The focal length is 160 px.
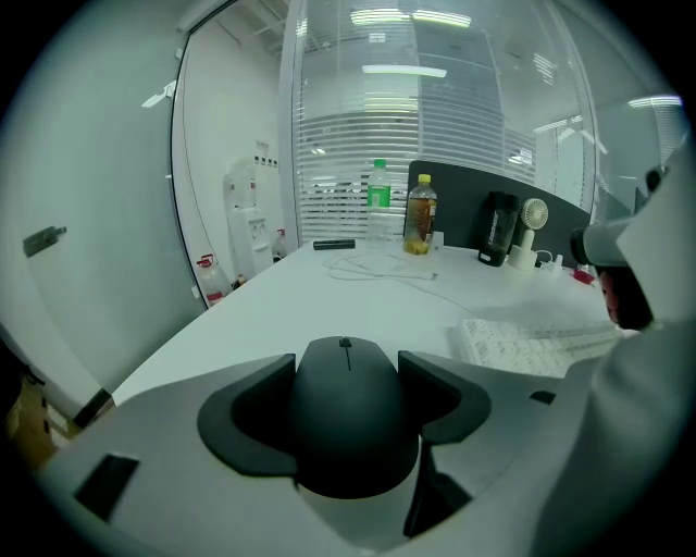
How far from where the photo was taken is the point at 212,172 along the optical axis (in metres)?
1.087

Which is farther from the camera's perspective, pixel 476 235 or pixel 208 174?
pixel 208 174

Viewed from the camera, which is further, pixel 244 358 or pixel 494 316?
pixel 494 316

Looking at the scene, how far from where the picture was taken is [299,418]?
0.200ft

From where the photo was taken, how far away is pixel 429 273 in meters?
0.318

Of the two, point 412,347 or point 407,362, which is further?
point 412,347

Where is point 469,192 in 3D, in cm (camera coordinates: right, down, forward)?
(34.2, -23.8, 37.0)

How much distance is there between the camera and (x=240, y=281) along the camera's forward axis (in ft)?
5.301

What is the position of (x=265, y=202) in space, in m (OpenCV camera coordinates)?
(-1.061, -0.962, 1.912)

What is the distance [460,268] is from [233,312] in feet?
1.509

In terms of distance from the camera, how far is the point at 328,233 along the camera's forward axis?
22.47 inches

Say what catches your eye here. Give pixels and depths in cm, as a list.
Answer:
- mouse (349, 409): 6.2 cm

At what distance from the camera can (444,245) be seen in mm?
459

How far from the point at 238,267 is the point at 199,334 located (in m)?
1.775

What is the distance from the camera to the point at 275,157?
6.212 feet

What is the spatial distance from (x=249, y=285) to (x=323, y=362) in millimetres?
244

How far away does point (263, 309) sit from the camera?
0.709 feet

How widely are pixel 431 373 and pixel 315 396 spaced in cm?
5.7
